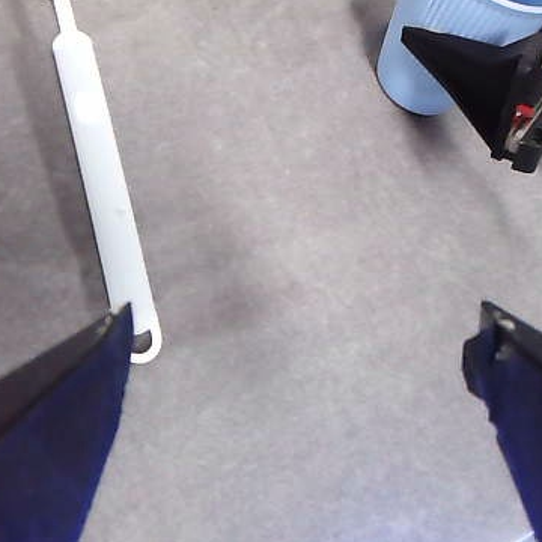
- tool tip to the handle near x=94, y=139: 9 in.
